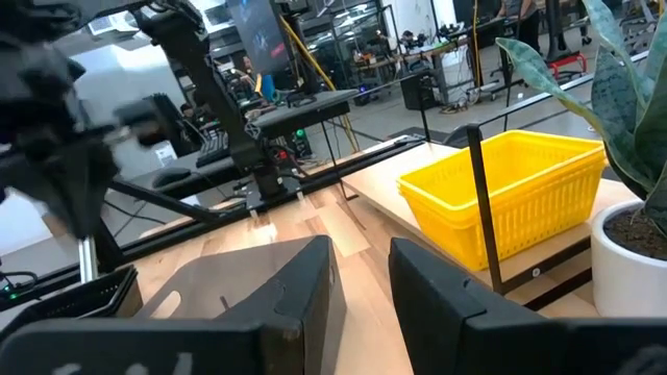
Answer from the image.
Q1. How much left-right adjustment before the fingers are lined up with the potted plant seen at (x=626, y=116) (m)?
A1. Right: 0.189 m.

Q2. How far must the jaws travel forward to reach the level of the potted plant seen at (x=626, y=116) (m)?
A2. ~0.134 m.

